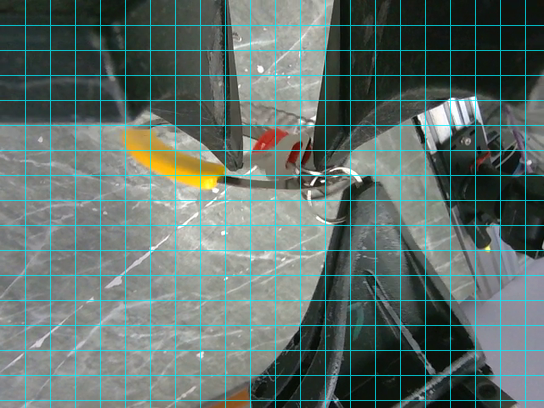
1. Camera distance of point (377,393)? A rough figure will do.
14 cm from the camera.
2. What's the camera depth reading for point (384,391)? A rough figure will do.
Estimated at 14 cm.
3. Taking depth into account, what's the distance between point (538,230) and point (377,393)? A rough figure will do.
roughly 39 cm
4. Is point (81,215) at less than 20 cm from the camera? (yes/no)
No
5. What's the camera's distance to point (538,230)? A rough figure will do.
40 cm.
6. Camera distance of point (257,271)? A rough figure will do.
It's about 46 cm away.
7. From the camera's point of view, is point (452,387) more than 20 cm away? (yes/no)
No
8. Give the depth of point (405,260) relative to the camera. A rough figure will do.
Looks like 14 cm.
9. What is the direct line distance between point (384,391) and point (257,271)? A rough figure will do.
Somewhere around 32 cm.
